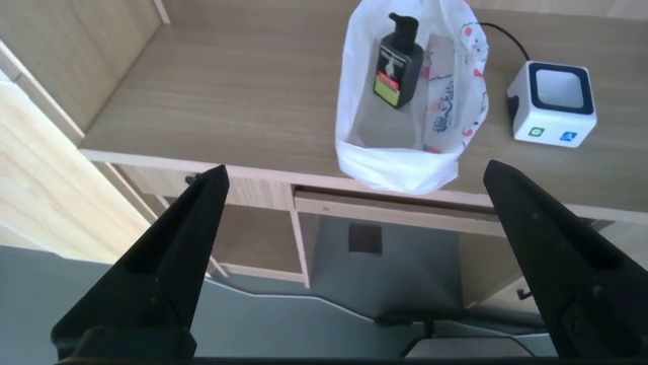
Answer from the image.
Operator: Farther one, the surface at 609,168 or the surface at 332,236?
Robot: the surface at 332,236
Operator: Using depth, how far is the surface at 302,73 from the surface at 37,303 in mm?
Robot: around 1133 millimetres
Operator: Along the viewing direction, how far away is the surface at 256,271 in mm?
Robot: around 998 millimetres
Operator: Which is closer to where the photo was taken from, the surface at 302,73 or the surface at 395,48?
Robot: the surface at 395,48
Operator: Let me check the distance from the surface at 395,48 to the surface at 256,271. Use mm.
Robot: around 763 millimetres
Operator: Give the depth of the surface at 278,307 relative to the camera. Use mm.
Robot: around 1027 millimetres
